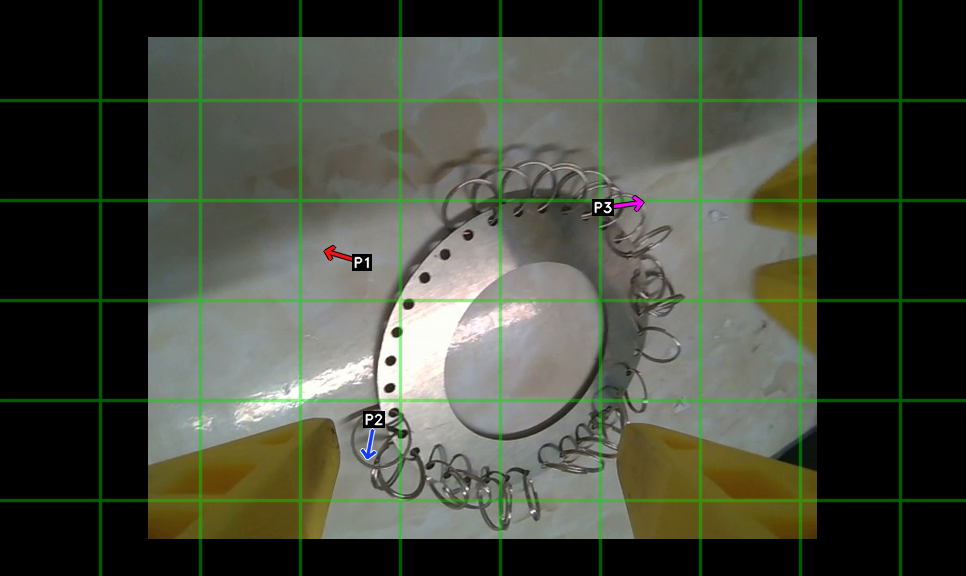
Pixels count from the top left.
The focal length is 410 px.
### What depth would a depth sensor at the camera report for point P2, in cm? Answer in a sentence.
The range from the camera to point P2 is 16.8 cm.

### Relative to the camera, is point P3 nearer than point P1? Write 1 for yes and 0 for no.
0

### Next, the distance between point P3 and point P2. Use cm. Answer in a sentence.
The actual distance between point P3 and point P2 is close to 16.7 cm.

